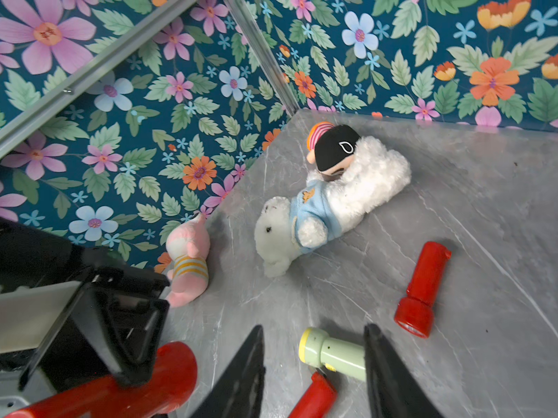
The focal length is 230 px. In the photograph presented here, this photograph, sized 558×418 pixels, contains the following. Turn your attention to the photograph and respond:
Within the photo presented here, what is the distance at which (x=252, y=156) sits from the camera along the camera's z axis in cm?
83.8

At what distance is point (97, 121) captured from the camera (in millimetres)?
580

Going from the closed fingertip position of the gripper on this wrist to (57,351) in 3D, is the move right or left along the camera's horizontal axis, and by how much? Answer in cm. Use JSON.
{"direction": "left", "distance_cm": 18.1}

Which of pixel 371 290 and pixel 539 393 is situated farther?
pixel 371 290

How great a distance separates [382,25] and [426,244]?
39.4cm

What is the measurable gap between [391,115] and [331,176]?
0.245 m

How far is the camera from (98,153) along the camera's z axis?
59.9cm

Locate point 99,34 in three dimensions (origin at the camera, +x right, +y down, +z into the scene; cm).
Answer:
(-36.2, -33.4, 52.5)

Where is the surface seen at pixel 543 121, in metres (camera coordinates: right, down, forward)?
(0.445, -0.138, 0.336)

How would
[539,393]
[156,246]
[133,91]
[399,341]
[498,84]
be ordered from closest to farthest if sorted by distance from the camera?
[539,393] < [399,341] < [498,84] < [133,91] < [156,246]

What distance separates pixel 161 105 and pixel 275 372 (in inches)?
24.78

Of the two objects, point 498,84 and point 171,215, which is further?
point 171,215

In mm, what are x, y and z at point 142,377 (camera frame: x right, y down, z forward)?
(-94, 111, 183)

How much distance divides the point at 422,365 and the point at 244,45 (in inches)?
32.34

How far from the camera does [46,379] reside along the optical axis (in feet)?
0.627

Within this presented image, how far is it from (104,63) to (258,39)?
398 millimetres

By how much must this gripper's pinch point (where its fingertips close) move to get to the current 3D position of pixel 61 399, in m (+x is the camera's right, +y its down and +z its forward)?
(-0.141, 0.057, 0.066)

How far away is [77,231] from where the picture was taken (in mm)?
622

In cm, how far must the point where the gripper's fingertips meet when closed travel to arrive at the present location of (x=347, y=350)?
26.7

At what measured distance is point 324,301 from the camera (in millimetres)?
400

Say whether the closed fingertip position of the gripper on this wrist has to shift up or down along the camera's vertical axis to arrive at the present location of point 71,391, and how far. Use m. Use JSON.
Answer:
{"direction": "down", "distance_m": 0.058}

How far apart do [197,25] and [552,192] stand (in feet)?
2.648

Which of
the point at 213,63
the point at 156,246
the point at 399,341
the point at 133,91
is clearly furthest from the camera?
the point at 156,246

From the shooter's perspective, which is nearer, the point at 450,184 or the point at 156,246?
the point at 450,184

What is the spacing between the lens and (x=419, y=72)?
43.7 cm

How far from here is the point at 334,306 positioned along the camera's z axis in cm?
38.7

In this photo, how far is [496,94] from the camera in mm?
362
